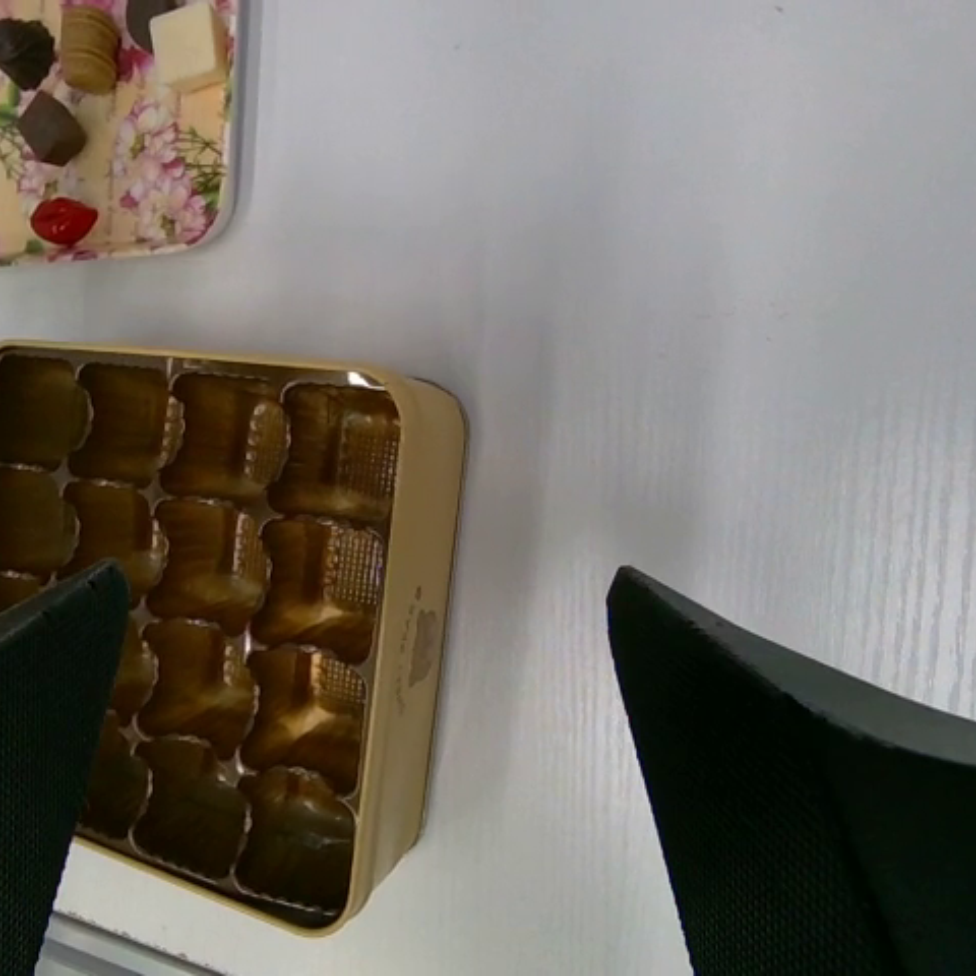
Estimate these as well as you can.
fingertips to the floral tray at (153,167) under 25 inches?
yes

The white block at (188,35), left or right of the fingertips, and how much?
Should be 2.8 inches left.

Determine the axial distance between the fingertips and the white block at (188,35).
Roughly 9.6 inches ahead of the tips.

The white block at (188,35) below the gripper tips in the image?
No.

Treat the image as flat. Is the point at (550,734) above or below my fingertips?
The point at (550,734) appears below the fingertips in the image.

